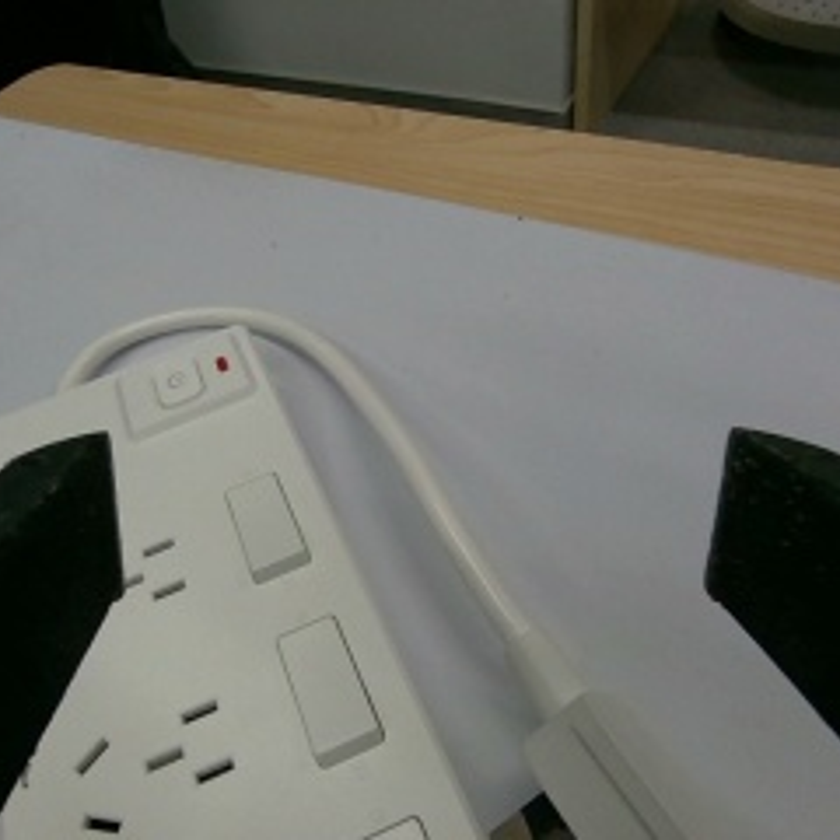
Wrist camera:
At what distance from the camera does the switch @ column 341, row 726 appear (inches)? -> Somewhere near 5.8 in.
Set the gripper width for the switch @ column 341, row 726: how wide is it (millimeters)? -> 13 mm, roughly.
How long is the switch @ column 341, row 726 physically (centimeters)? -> 2.7 cm or so.
